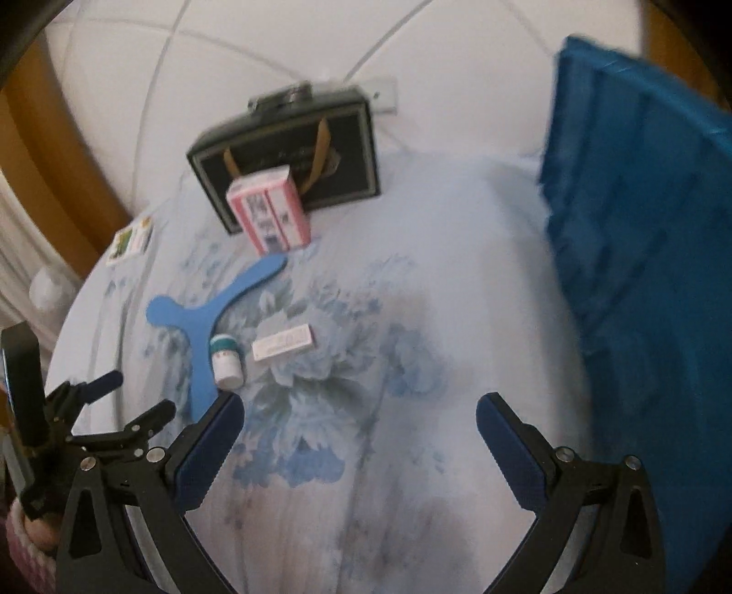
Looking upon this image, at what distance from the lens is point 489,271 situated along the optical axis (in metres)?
0.337

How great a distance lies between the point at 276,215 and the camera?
0.348 metres

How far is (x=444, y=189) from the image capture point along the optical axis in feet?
1.452

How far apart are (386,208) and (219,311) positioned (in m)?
0.295

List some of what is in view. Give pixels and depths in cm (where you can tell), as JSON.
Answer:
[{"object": "boomerang", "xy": [206, 329], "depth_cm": 32.8}, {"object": "blue crate", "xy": [641, 273]}]

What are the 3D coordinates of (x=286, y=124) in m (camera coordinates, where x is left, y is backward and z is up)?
(0.101, -0.316, 0.255)

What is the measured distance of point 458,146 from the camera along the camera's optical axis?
1.704 ft

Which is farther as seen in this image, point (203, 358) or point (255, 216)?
point (255, 216)

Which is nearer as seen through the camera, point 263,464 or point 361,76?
point 263,464

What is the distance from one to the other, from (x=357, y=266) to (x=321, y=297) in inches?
2.54

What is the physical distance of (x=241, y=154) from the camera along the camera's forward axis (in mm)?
333

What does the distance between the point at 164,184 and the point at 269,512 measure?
82.5 cm

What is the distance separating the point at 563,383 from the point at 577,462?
9.70 inches

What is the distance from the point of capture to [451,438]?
238 mm

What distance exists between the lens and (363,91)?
432 millimetres

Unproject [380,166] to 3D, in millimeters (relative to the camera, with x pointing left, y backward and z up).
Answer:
(-41, -510, 288)

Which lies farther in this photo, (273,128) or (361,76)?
(361,76)

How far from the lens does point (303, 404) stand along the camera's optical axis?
0.278 metres
